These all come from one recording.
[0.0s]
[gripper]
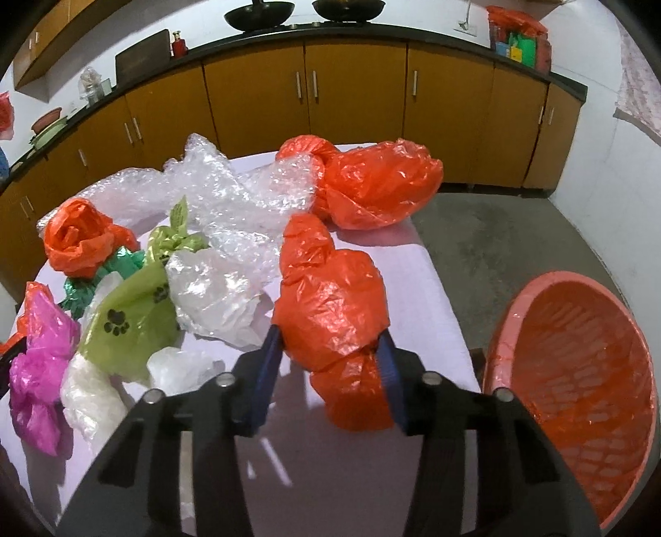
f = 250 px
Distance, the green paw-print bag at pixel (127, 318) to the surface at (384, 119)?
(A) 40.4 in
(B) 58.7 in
A

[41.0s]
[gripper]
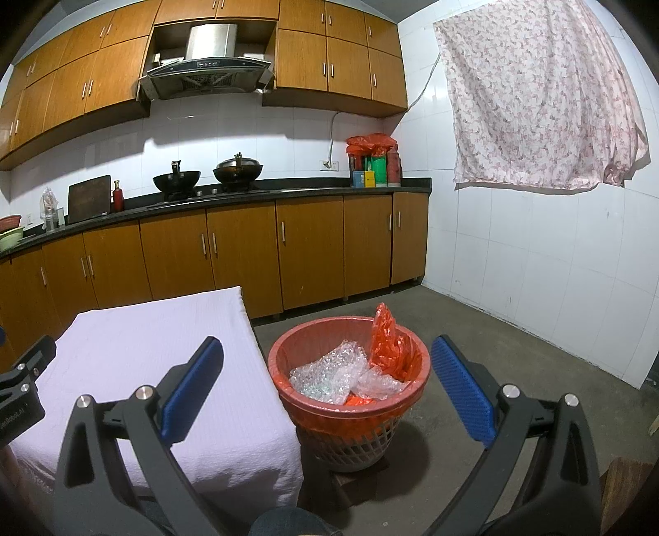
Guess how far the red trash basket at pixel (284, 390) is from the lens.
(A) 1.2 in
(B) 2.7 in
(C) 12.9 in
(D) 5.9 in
C

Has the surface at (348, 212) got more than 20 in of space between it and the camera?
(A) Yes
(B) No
A

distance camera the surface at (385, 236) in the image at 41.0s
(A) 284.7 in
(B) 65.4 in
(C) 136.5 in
B

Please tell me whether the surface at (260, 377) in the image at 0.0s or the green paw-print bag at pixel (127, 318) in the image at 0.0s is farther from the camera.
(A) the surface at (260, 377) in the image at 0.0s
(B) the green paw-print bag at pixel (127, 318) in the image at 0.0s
B

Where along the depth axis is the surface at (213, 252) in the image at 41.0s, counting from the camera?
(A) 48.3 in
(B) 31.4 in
A

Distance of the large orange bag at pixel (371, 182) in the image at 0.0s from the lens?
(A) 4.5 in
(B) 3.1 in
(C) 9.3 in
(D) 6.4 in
D

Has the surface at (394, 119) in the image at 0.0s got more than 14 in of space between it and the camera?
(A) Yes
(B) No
A

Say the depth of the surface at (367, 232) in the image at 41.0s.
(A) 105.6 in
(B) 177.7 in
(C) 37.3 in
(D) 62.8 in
D

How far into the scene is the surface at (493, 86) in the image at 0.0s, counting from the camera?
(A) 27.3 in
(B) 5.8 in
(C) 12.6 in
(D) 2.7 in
A

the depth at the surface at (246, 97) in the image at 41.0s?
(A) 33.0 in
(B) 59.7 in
B

